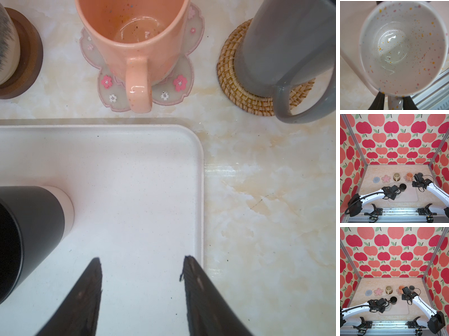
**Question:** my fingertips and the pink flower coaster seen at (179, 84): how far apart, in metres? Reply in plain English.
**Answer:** 0.197 metres.

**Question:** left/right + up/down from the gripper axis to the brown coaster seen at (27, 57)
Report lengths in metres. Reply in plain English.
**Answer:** The offset is 0.140 metres left and 0.089 metres up.

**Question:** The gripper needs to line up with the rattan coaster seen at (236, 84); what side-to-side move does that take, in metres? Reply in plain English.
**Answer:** It comes to 0.113 metres right.

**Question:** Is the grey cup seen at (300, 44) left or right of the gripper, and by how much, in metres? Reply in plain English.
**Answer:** Best guess: 0.113 metres right.

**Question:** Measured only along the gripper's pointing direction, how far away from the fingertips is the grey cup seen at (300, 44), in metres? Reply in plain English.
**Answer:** About 0.088 metres, forward only.

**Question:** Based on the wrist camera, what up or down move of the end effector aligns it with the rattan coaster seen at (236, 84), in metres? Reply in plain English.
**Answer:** Jog 0.063 metres up.

